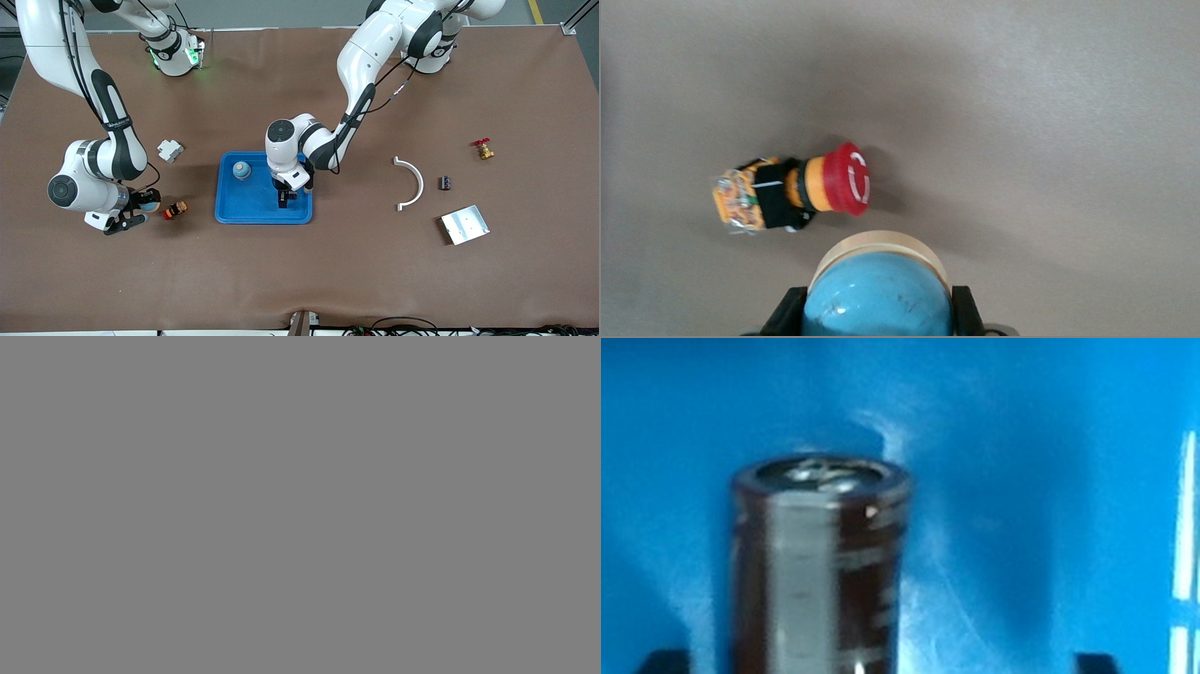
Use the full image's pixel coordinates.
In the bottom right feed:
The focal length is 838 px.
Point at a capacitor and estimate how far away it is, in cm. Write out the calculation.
Location: (817, 655)
Edges: (730, 653), (894, 657)
Apparent size = √((894 - 730)² + (657 - 653)²) = 164 px
Real size ≈ 2.7 cm
Distance from the camera = focal length · real size / apparent size = 838 · 2.7 / 164 = 13.8 cm
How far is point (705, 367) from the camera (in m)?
0.144
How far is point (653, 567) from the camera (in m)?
0.149
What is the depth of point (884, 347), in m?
0.151
